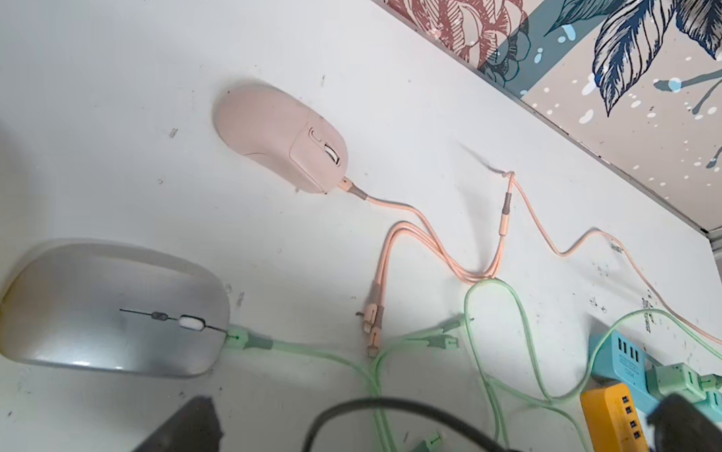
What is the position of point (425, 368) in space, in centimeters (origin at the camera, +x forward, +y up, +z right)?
(39.6, -10.9, 5.7)

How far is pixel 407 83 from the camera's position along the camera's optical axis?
504 millimetres

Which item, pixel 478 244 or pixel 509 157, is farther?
pixel 509 157

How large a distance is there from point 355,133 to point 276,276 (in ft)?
0.51

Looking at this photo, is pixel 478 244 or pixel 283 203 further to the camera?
pixel 478 244

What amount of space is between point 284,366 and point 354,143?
0.19m

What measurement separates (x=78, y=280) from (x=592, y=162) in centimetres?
66.0

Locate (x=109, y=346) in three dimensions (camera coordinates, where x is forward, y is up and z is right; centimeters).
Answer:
(28.4, -5.8, -13.3)

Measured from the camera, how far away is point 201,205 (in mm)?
347

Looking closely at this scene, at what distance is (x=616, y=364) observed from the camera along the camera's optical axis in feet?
1.57

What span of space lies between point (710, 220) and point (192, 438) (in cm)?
104.3

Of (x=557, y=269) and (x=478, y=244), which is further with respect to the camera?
(x=557, y=269)

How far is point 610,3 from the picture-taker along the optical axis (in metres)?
0.51

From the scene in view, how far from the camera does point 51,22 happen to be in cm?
33.6

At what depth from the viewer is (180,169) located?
34.8 centimetres

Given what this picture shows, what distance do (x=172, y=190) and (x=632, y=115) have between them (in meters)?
0.66

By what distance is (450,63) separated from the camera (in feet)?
1.84

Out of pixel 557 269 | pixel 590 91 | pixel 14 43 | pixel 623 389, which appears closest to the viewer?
pixel 14 43

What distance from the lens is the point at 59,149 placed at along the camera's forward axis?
31.5cm

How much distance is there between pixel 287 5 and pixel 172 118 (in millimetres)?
174

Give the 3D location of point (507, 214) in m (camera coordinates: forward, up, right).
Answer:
(0.505, 0.013, 0.170)

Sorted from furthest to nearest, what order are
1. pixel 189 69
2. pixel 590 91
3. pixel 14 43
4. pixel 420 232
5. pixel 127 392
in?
pixel 590 91
pixel 420 232
pixel 189 69
pixel 14 43
pixel 127 392

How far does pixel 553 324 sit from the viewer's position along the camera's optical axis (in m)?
0.50
